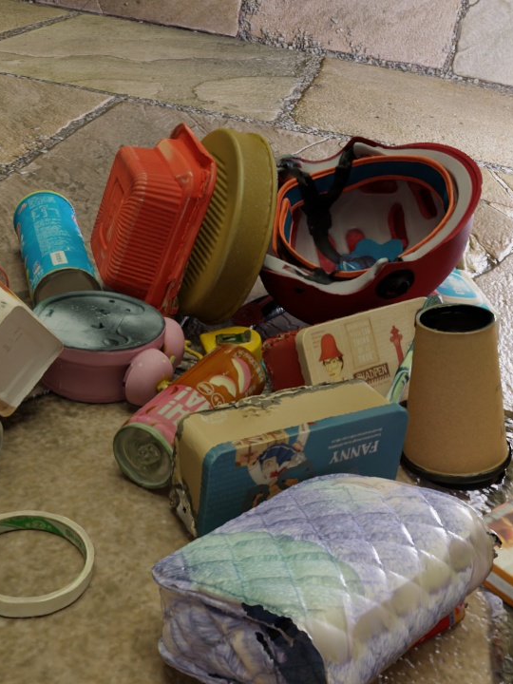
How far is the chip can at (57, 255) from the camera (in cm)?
91.4
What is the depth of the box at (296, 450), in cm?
63.6
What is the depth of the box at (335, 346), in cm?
77.3
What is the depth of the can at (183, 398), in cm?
69.2
